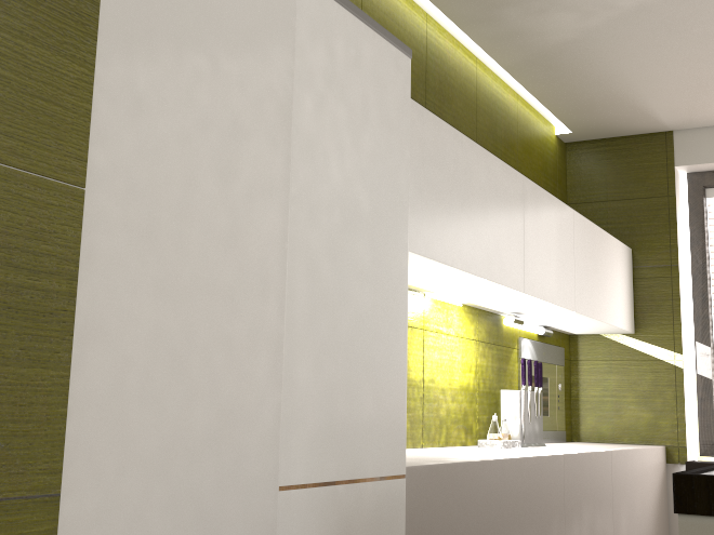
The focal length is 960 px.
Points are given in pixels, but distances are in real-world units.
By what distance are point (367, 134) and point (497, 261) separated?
3.92ft

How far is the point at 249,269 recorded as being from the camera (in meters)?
1.68

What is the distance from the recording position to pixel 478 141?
4.05 meters

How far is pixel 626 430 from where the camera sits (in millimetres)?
4871

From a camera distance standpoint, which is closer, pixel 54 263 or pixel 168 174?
pixel 54 263

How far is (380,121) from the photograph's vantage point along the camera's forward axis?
2173mm

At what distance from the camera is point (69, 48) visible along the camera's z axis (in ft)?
4.29

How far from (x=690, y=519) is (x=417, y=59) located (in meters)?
2.47

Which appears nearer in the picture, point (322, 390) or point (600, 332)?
point (322, 390)

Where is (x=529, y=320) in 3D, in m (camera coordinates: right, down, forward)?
(0.78, 0.24, 4.38)

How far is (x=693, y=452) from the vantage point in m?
4.89

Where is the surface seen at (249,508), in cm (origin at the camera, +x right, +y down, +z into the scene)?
(-18, 41, 165)

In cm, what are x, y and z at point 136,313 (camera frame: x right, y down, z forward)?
(-33, 7, 142)

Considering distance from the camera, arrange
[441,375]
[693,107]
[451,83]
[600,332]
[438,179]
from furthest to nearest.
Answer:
[600,332] > [693,107] > [451,83] > [441,375] > [438,179]

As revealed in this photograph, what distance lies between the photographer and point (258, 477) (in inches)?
65.9

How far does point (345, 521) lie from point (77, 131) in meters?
1.01

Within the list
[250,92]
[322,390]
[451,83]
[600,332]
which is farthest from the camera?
[600,332]

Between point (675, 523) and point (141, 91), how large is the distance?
4.04 m

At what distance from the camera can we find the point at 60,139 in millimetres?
1286

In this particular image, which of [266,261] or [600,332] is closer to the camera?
[266,261]

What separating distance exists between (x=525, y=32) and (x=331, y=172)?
2.02 meters

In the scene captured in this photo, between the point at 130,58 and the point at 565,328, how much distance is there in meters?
3.59

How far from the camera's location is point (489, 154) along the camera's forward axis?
318 cm
